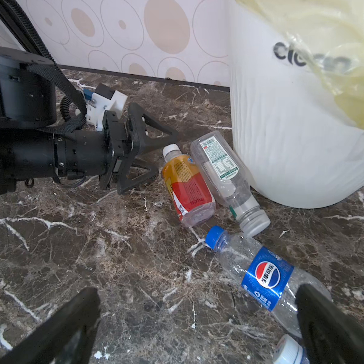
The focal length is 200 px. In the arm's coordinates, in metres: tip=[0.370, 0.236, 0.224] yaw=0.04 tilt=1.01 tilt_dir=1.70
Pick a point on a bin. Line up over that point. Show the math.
Bin: pixel (284, 142)
Where the gripper would land: (218, 305)
Gap right in the picture ≈ 0.082 m
Gap up in the picture ≈ 0.130 m
Picture right, in the arm's axes = (cos(yaw), sin(yaw)) = (cos(0.04), sin(0.04)) = (0.999, 0.040)
Picture up, in the arm's axes = (-sin(yaw), cos(yaw)) = (-0.040, 0.999)
Move = gap right · picture right + gap up · picture up = 0.082 · (0.999, 0.040) + 0.130 · (-0.040, 0.999) = (0.077, 0.133) m
Goal = tip + move = (0.370, 0.236) + (0.077, 0.133) = (0.447, 0.369) m
Distance to move = √(0.077² + 0.133²) = 0.154 m
Lined up before the move (within 0.02 m)? 0.154 ≥ 0.02, so no
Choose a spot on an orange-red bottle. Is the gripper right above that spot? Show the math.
Orange-red bottle: pixel (187, 189)
Where the gripper would land: (218, 305)
Gap right in the picture ≈ -0.032 m
Gap up in the picture ≈ 0.134 m
Picture right, in the arm's axes = (cos(yaw), sin(yaw)) = (cos(0.04), sin(0.04)) = (0.999, 0.040)
Picture up, in the arm's axes = (-sin(yaw), cos(yaw)) = (-0.040, 0.999)
Move = gap right · picture right + gap up · picture up = -0.032 · (0.999, 0.040) + 0.134 · (-0.040, 0.999) = (-0.037, 0.133) m
Goal = tip + move = (0.370, 0.236) + (-0.037, 0.133) = (0.333, 0.369) m
Distance to move = √((-0.037)² + 0.133²) = 0.138 m
Lined up (within 0.02 m)? 0.138 ≥ 0.02, so no
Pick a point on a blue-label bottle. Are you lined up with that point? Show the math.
Blue-label bottle: pixel (263, 277)
Where the gripper would land: (218, 305)
Gap right in the picture ≈ 0.056 m
Gap up in the picture ≈ 0.025 m
Picture right, in the arm's axes = (cos(yaw), sin(yaw)) = (cos(0.04), sin(0.04)) = (0.999, 0.040)
Picture up, in the arm's axes = (-sin(yaw), cos(yaw)) = (-0.040, 0.999)
Move = gap right · picture right + gap up · picture up = 0.056 · (0.999, 0.040) + 0.025 · (-0.040, 0.999) = (0.055, 0.027) m
Goal = tip + move = (0.370, 0.236) + (0.055, 0.027) = (0.425, 0.263) m
Distance to move = √(0.055² + 0.027²) = 0.061 m
Lined up (within 0.02 m)? 0.061 ≥ 0.02, so no
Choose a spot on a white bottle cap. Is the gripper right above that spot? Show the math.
White bottle cap: pixel (288, 351)
Where the gripper would land: (218, 305)
Gap right in the picture ≈ 0.073 m
Gap up in the picture ≈ -0.041 m
Picture right, in the arm's axes = (cos(yaw), sin(yaw)) = (cos(0.04), sin(0.04)) = (0.999, 0.040)
Picture up, in the arm's axes = (-sin(yaw), cos(yaw)) = (-0.040, 0.999)
Move = gap right · picture right + gap up · picture up = 0.073 · (0.999, 0.040) + (-0.041) · (-0.040, 0.999) = (0.075, -0.038) m
Goal = tip + move = (0.370, 0.236) + (0.075, -0.038) = (0.445, 0.198) m
Distance to move = √(0.075² + (-0.038)²) = 0.084 m
Lined up (within 0.02 m)? 0.084 ≥ 0.02, so no
